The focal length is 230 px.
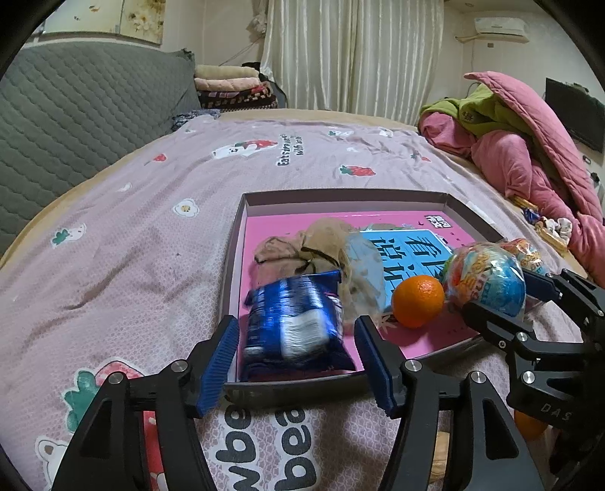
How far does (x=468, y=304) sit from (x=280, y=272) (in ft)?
0.425

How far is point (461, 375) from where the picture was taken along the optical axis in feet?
0.394

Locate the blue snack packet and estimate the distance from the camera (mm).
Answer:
(297,327), 122 mm

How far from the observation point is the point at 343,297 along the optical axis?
0.487 ft

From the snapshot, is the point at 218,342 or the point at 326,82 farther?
the point at 326,82

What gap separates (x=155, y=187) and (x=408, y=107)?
9.905 feet

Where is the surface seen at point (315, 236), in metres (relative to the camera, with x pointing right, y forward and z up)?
(0.012, 0.169, 0.016)

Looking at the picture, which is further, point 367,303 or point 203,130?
point 203,130

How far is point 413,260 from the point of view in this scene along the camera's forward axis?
0.214 m

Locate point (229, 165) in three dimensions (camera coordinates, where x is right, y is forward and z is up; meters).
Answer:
(-0.131, 0.404, 0.178)

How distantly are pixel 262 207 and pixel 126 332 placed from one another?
205 mm

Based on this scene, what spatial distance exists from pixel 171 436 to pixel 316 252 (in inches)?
5.53

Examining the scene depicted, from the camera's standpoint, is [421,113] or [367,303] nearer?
[367,303]

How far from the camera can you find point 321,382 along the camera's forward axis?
98mm

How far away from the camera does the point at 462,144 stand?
2.228ft

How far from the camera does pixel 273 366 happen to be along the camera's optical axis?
0.116 meters

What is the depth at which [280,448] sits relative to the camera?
0.095m

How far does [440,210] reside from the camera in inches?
11.91

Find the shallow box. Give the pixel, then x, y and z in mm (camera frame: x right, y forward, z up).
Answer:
(340,196), at (53, 287, 80)
